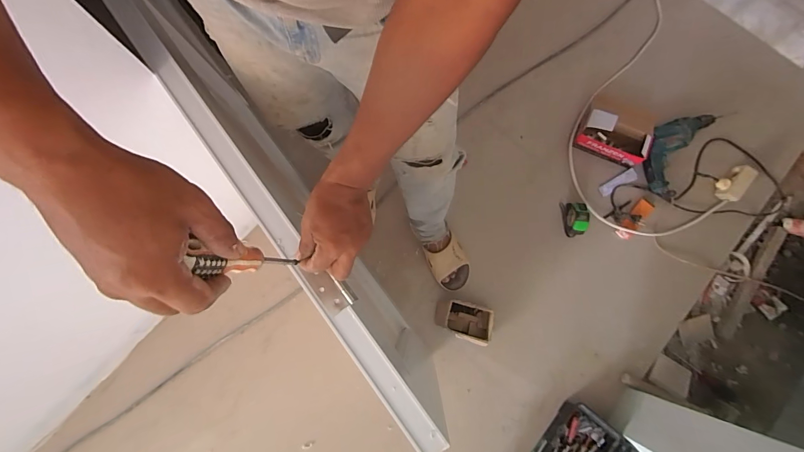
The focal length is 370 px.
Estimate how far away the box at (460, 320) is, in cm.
101.7
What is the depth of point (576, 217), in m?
1.04
